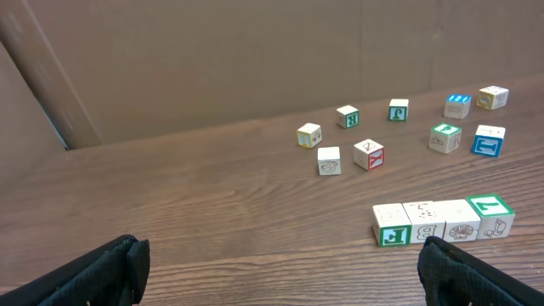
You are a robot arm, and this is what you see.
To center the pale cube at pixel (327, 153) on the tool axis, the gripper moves 78 mm right and 101 mm down.
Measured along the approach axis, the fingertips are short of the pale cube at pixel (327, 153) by 283 mm.
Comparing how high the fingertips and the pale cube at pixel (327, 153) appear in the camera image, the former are lower.
